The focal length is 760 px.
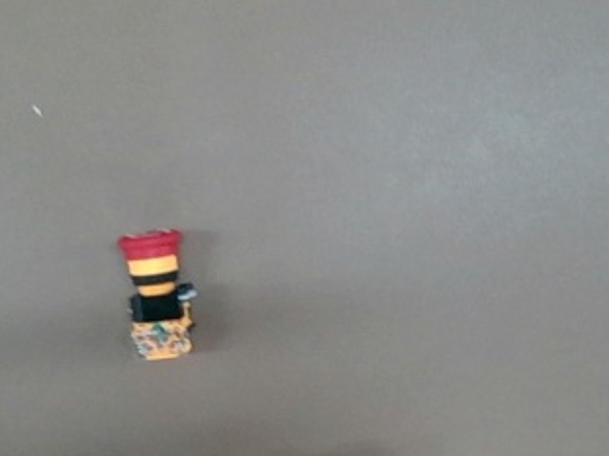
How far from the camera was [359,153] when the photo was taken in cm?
47.9

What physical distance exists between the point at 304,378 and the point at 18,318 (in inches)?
7.48

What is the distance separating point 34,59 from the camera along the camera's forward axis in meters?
0.49

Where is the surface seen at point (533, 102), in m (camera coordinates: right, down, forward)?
(0.140, -0.076, 0.471)

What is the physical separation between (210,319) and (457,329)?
0.16 meters

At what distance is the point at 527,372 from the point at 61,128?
33.3 centimetres

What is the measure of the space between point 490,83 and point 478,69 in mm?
11

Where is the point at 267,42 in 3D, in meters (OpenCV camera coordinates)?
(-0.022, -0.112, 0.481)

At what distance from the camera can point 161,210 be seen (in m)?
0.49

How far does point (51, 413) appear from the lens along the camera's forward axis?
495 millimetres

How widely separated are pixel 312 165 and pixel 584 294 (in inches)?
7.47

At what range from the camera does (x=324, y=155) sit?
0.48 metres

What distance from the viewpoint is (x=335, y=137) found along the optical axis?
47.9cm

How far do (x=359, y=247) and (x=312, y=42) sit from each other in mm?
129

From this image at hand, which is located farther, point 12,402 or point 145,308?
point 12,402

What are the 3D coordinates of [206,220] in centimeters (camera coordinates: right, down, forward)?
(-6.2, -0.4, 48.6)

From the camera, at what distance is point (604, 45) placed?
46.7cm

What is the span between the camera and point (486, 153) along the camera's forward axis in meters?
0.47

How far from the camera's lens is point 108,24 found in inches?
19.15
